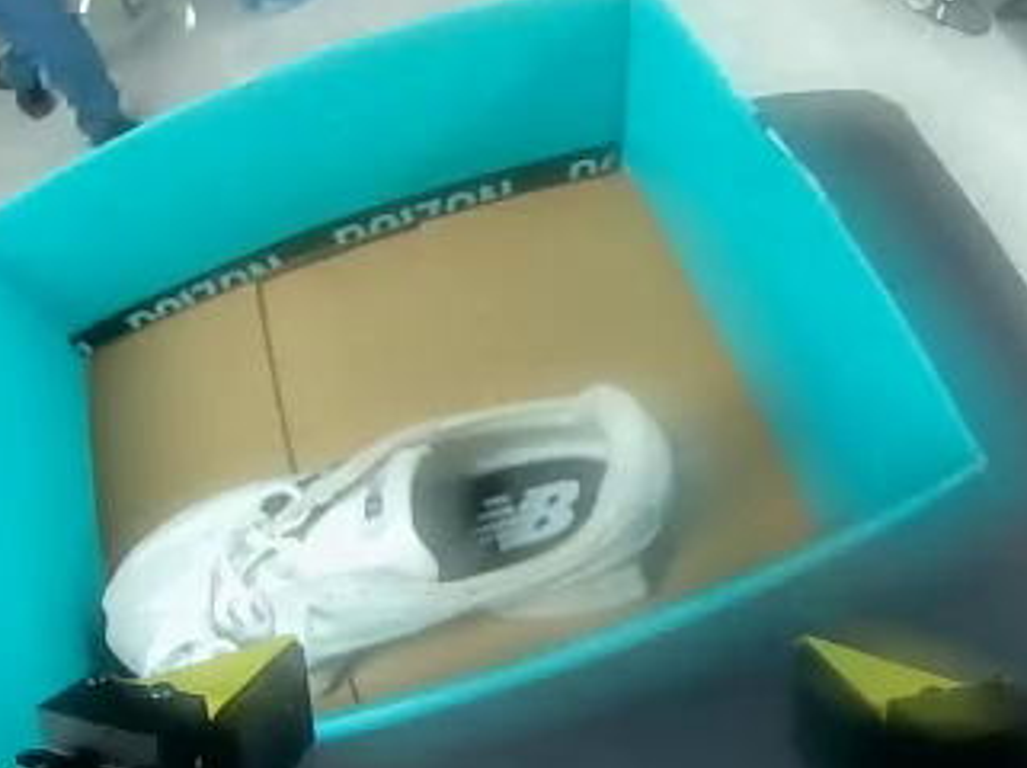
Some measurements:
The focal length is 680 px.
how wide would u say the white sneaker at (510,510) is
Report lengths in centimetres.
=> Roughly 7.5 cm
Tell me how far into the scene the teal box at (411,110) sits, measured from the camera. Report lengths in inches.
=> Roughly 13.0 in
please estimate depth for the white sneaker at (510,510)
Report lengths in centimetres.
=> Roughly 29.4 cm
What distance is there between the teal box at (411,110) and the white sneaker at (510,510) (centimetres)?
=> Roughly 21.4 cm
